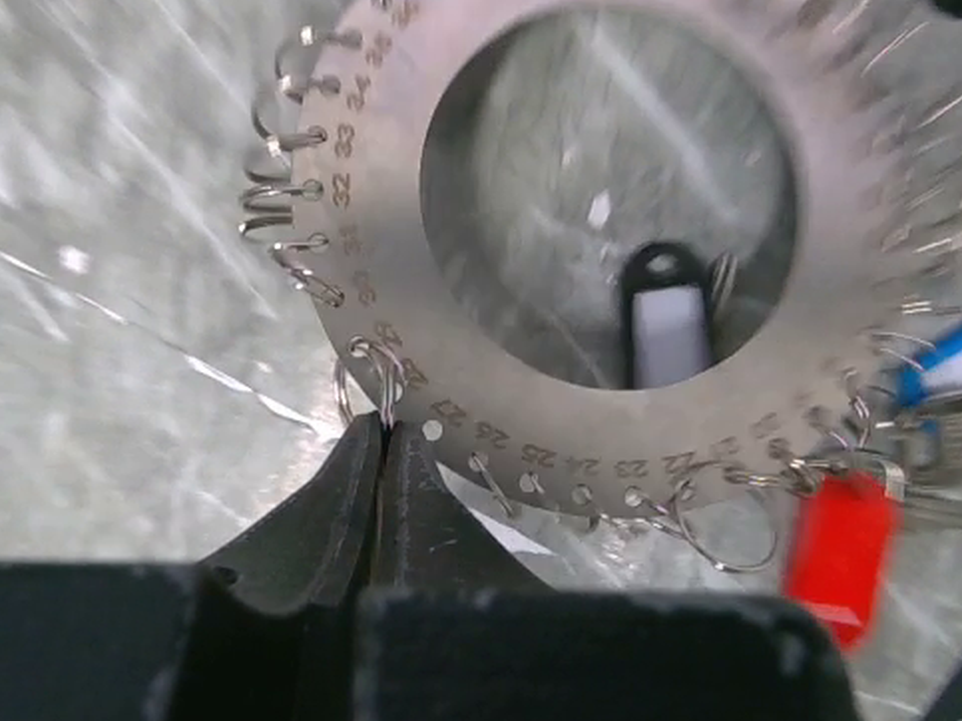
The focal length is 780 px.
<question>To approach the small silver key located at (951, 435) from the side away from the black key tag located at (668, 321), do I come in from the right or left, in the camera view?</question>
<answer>right</answer>
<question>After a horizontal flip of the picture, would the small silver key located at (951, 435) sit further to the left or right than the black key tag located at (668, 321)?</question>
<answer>left</answer>
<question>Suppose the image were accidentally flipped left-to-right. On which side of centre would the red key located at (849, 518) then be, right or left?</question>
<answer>left</answer>
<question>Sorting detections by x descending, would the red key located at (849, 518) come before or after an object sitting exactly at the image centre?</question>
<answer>before</answer>
